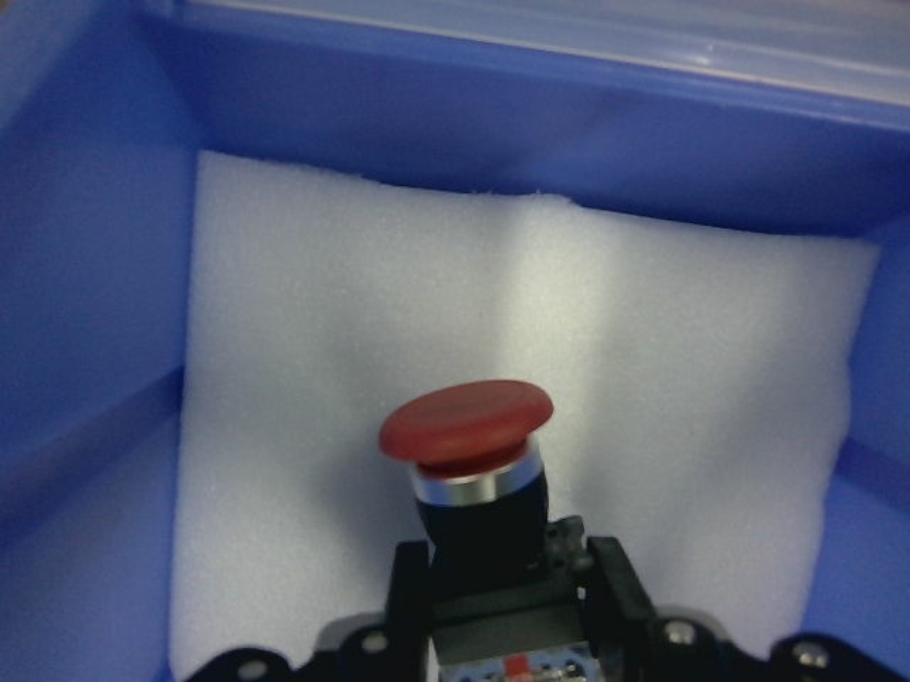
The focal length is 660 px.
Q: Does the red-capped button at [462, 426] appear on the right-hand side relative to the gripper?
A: No.
